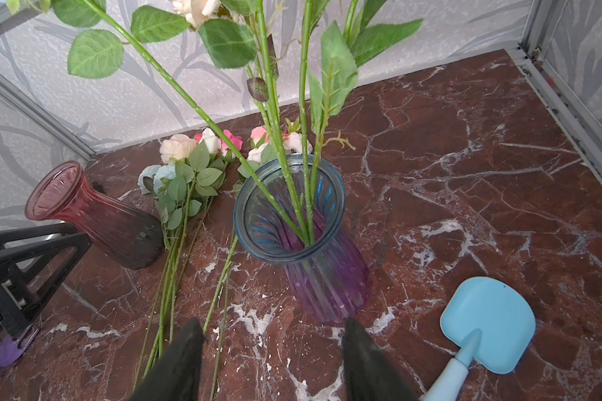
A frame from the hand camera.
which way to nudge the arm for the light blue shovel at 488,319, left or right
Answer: Right.
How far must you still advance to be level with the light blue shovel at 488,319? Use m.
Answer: 0.14 meters.
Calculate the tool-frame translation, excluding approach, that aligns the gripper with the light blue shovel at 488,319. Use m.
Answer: Right: 0.25 meters, then down: 0.18 meters.
